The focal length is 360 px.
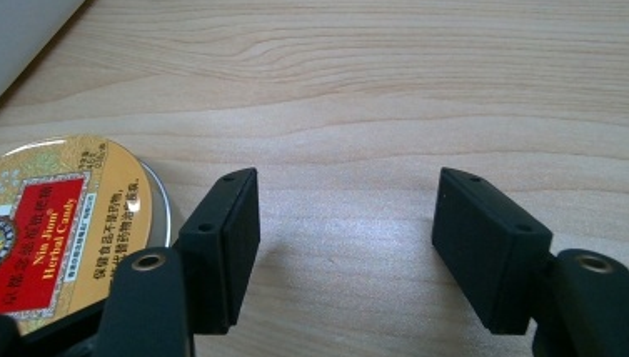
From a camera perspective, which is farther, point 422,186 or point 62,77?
point 62,77

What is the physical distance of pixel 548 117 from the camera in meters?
0.128

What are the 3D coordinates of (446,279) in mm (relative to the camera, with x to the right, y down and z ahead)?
(38, 29, 103)

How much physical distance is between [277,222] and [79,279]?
5.5cm

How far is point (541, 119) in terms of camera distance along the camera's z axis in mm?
127

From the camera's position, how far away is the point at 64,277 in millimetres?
90

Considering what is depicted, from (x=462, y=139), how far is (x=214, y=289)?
0.322 feet

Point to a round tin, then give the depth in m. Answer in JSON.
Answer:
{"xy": [49, 226], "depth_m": 0.099}

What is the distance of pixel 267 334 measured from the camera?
0.328ft

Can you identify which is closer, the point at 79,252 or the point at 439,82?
the point at 79,252

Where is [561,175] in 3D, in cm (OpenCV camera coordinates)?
(8.0, -0.1, 11.6)

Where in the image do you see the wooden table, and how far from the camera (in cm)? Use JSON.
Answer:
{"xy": [432, 65], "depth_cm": 14.6}

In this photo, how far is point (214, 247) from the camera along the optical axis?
6.7 cm

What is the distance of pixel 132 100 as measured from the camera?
0.154 metres

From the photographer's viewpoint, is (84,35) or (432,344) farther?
(84,35)

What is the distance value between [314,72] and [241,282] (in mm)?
100

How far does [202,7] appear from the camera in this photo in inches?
7.22

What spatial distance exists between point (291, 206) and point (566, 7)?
0.485ft

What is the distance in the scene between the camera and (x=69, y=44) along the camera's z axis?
0.588 ft
